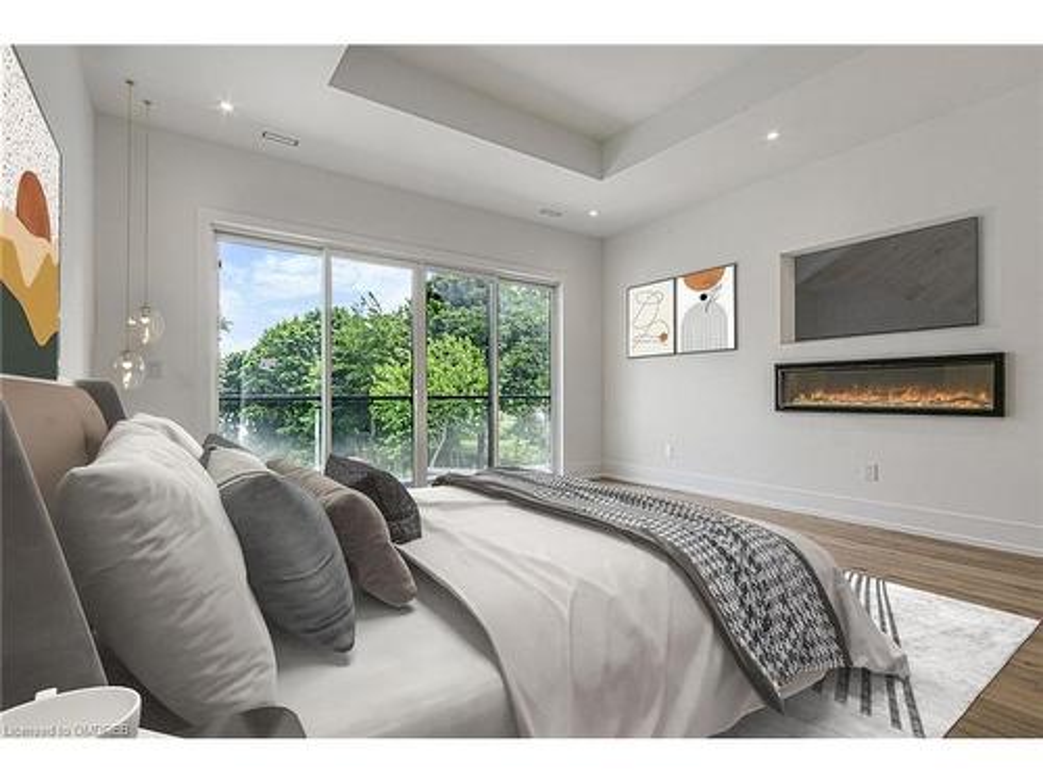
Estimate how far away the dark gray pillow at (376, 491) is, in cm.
154.2
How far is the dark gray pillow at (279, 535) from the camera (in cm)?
95.2
